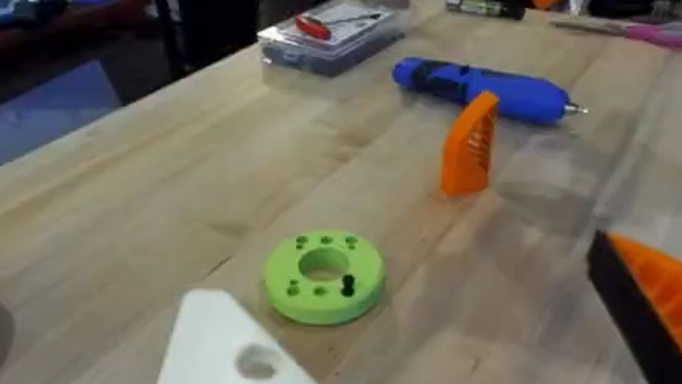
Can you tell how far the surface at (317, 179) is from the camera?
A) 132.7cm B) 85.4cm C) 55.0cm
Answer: C
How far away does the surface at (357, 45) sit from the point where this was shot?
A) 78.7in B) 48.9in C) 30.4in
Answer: C
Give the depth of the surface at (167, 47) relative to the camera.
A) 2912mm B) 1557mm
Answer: A
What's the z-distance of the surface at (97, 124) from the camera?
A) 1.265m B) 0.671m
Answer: B
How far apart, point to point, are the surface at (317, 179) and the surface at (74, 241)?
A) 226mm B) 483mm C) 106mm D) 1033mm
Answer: A
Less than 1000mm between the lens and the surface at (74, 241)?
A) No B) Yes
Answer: B
